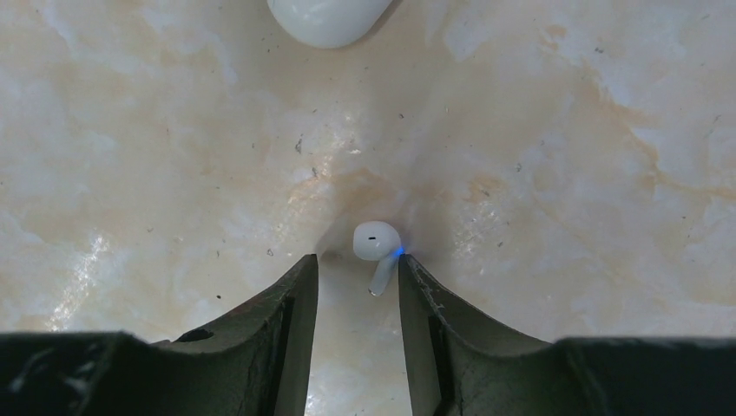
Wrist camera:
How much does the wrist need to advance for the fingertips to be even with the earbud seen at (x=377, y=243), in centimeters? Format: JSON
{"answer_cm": 0.6}
